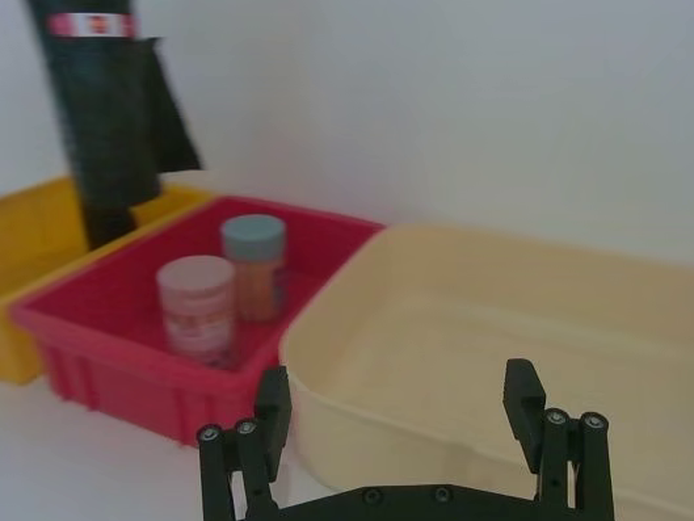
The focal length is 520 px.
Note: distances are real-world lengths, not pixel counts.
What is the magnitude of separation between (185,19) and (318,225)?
23.5cm

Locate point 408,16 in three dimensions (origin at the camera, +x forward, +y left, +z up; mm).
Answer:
(415, -50, 198)

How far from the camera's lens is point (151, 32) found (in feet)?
1.70

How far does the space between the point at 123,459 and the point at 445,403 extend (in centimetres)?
21.3

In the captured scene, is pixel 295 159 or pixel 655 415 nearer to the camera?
pixel 655 415

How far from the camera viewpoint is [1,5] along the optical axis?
0.55 metres

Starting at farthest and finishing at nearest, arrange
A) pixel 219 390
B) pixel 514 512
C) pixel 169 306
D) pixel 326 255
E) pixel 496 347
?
pixel 326 255 → pixel 496 347 → pixel 169 306 → pixel 219 390 → pixel 514 512

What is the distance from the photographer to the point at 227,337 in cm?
36.6

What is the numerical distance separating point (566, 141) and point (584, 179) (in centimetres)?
3.5

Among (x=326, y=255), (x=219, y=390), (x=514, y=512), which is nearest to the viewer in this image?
(x=514, y=512)

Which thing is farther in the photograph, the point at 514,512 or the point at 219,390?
the point at 219,390

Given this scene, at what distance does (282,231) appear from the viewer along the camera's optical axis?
0.42 meters

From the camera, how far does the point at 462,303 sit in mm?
460

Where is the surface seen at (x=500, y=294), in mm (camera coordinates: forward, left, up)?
(448, -136, -30)

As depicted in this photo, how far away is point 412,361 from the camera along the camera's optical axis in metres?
0.40

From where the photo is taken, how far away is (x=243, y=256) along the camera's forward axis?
409 millimetres

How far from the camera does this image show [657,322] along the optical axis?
16.25 inches

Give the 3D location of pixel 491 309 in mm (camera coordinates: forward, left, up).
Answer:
(453, -129, -43)

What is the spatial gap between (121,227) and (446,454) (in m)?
0.35

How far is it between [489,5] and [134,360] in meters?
0.35

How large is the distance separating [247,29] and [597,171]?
33.4cm

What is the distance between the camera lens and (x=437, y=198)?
476 mm

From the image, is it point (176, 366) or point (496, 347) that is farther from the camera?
point (496, 347)
